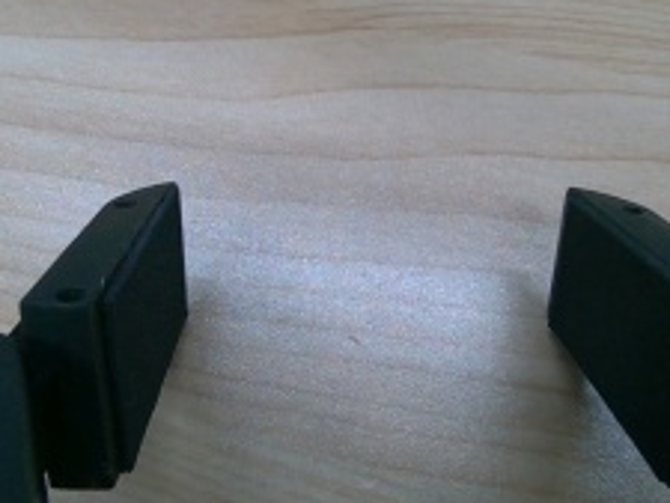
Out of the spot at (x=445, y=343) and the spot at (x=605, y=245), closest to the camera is the spot at (x=605, y=245).
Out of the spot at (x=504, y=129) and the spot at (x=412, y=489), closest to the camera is the spot at (x=412, y=489).
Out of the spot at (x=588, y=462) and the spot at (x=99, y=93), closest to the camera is the spot at (x=588, y=462).
